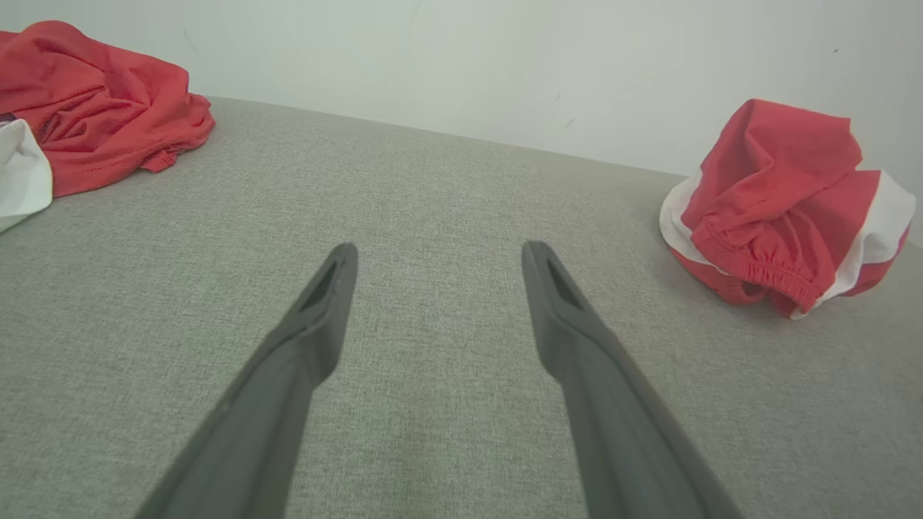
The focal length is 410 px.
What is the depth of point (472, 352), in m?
0.225
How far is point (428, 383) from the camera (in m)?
0.208
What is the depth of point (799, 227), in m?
0.271
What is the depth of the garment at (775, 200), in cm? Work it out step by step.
Physical span ≈ 14.1 cm
Edge pixels: (712, 149), (875, 283)
Apparent span = √((875 - 712)² + (283 - 149)²) = 211 px
Depth = focal length · physical span / apparent span = 410 · 14.1 / 211 = 27.4 cm
